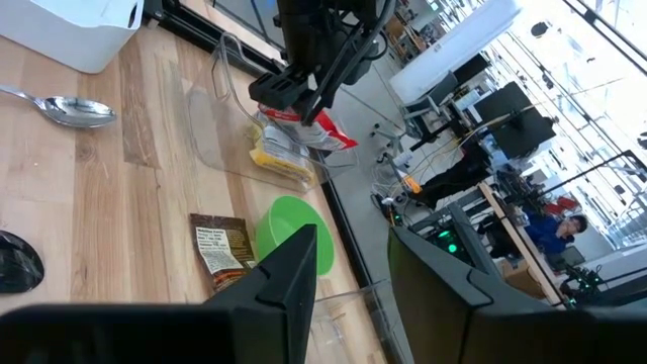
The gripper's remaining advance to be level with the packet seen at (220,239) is 24.3 cm.
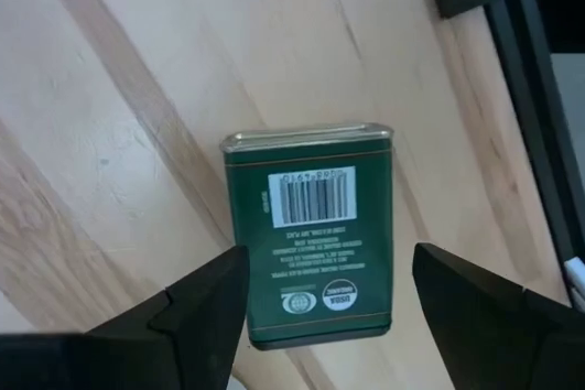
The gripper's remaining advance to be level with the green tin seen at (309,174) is 1.6 cm.
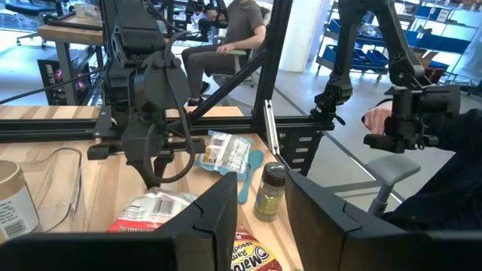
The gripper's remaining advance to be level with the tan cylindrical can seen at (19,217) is 16.4 cm.
